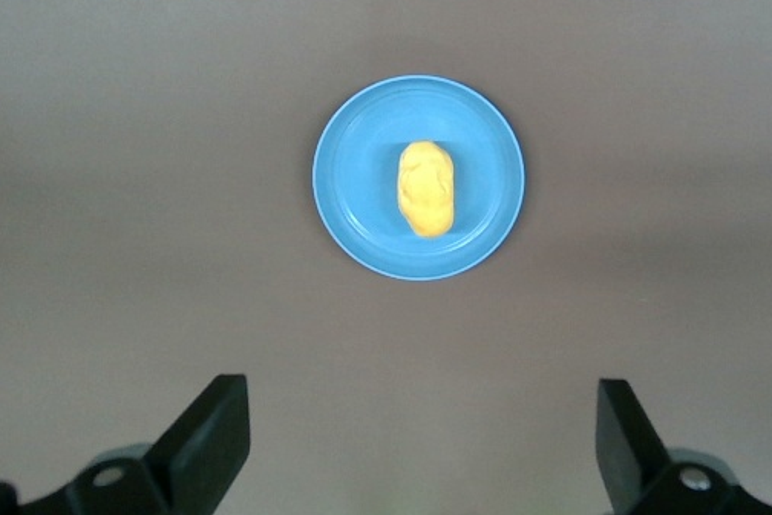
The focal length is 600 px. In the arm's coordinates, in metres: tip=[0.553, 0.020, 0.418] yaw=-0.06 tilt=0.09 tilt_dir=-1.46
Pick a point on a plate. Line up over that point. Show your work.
Plate: at (350, 175)
Where the gripper would land: (445, 157)
Offset right in the picture: about -0.093 m
Offset up in the picture: about -0.023 m
Picture right, in the arm's axes = (cos(yaw), sin(yaw)) = (cos(-0.06), sin(-0.06)) = (0.998, -0.060)
Picture up, in the arm's axes = (-sin(yaw), cos(yaw)) = (0.060, 0.998)
Move = offset right * picture right + offset up * picture up = -0.093 * (0.998, -0.060) + (-0.023) * (0.060, 0.998) = (-0.094, -0.017) m
New position = tip + move = (0.553, 0.020) + (-0.094, -0.017) = (0.459, 0.003) m
Distance to move = sqrt((-0.094)^2 + (-0.017)^2) = 0.096 m
Lined up before moving (within 0.02 m)? 0.096 >= 0.02, so no
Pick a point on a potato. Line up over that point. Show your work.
Potato: at (426, 190)
Where the gripper would land: (445, 157)
Offset right in the picture: about -0.016 m
Offset up in the picture: about -0.027 m
Picture right, in the arm's axes = (cos(yaw), sin(yaw)) = (cos(-0.06), sin(-0.06)) = (0.998, -0.060)
Picture up, in the arm's axes = (-sin(yaw), cos(yaw)) = (0.060, 0.998)
Move = offset right * picture right + offset up * picture up = -0.016 * (0.998, -0.060) + (-0.027) * (0.060, 0.998) = (-0.018, -0.026) m
New position = tip + move = (0.553, 0.020) + (-0.018, -0.026) = (0.535, -0.006) m
Distance to move = sqrt((-0.018)^2 + (-0.026)^2) = 0.032 m
Lined up before moving (within 0.02 m)? 0.032 >= 0.02, so no
